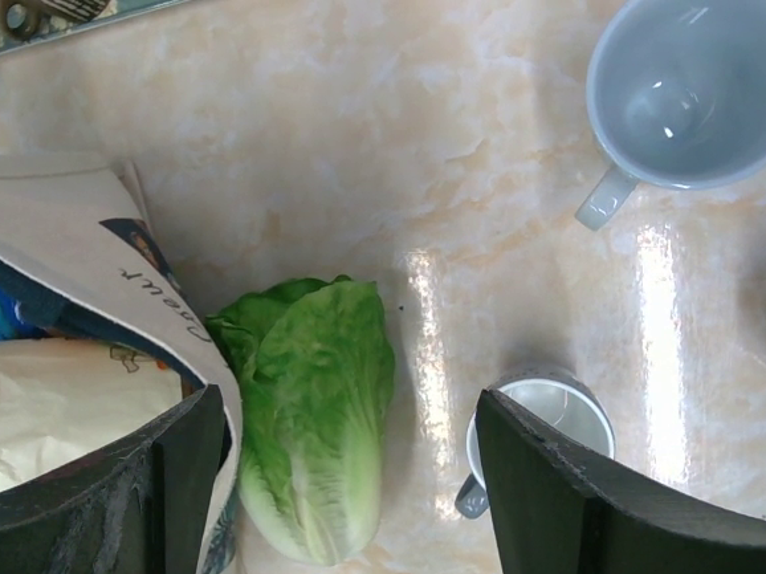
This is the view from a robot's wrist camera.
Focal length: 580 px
(1) If the lettuce were stacked directly on top of the light blue mug, which way would the lettuce have to shift sideways in the image: right or left?
Solution: right
(2) Excluding the object nearer the right edge of the view, which one remains, the lettuce or the light blue mug?
Solution: the lettuce
(3) If y increases upward from the bottom of the image, is the y of the light blue mug minus the y of the lettuce negative or positive?
Solution: positive
(4) If the photo is trimmed a little at a time from the top, which of the lettuce or the light blue mug gets cut off first?
Solution: the light blue mug
